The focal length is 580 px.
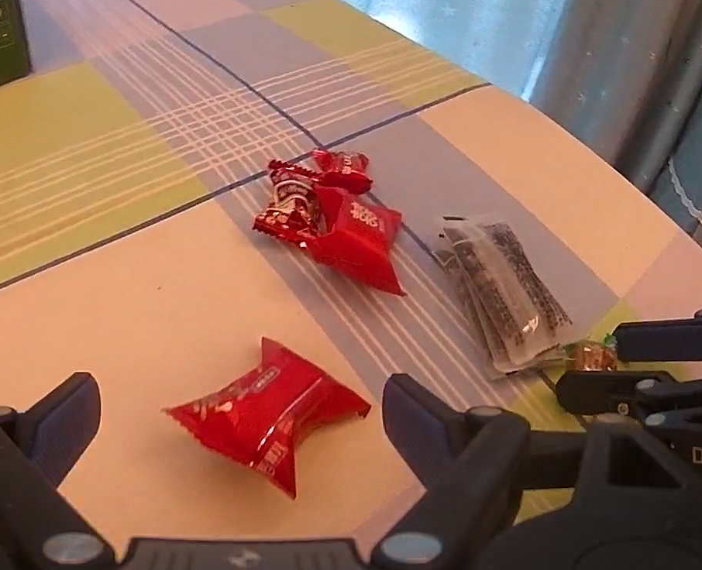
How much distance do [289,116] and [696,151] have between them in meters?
1.072

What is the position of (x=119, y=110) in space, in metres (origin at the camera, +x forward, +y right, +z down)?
(0.326, -0.141, -0.108)

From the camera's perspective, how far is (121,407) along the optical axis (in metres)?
0.211

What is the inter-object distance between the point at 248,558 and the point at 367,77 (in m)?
0.373

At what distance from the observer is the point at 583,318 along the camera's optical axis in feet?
0.916

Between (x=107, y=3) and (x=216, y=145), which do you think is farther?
(x=107, y=3)

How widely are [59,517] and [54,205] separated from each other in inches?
9.74

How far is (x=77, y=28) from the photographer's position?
39.4 centimetres

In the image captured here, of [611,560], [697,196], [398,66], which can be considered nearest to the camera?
[611,560]

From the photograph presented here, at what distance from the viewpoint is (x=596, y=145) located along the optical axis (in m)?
1.208

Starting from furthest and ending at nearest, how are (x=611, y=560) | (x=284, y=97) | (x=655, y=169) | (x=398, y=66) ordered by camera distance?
(x=655, y=169) → (x=398, y=66) → (x=284, y=97) → (x=611, y=560)

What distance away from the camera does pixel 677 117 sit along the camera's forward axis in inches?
42.39

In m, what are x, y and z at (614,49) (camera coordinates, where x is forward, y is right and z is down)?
(1.035, 0.562, -0.459)

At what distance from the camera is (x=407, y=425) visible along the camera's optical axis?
12.3 cm

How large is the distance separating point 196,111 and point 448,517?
316 millimetres

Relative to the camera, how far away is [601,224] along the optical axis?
0.329m

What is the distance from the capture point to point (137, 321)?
238 millimetres

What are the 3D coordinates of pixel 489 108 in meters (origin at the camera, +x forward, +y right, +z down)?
(0.388, 0.100, -0.121)

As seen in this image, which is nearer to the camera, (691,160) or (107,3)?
(107,3)

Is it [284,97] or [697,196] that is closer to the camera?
[284,97]

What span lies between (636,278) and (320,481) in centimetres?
21.2

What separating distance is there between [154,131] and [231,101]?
55mm

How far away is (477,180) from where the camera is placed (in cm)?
33.4
